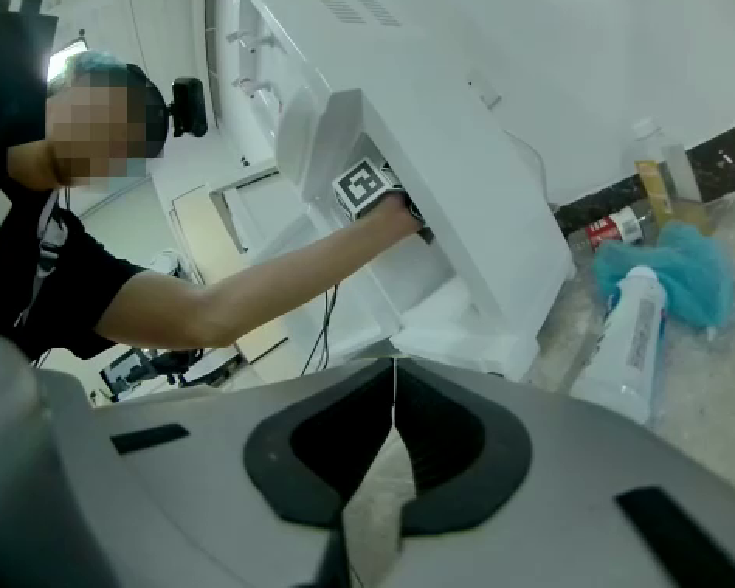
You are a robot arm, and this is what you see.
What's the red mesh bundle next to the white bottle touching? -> The mesh is blue, not red; it's against the white bottle.
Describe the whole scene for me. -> Grey gripper jaws with black inner pads fill the bottom of the frame, and a person with a blurred face and a head-mounted device reaches across to a white fixture. A cube with a black-and-white square marker is by their hand. On the right, a white bottle, a clear bottle with yellowish liquid and a blue mesh bundle sit near a white wall.
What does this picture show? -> A tilted wrist-camera view of a person in a black shirt reaching into an open white fixture, with bottles and a blue mesh item off to the right.
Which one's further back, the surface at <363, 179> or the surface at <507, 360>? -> The surface at <363, 179>
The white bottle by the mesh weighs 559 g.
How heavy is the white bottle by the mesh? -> It weighs 559 g.
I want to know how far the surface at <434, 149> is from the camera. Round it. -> 23 cm
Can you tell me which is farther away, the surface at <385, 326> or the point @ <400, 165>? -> The surface at <385, 326>
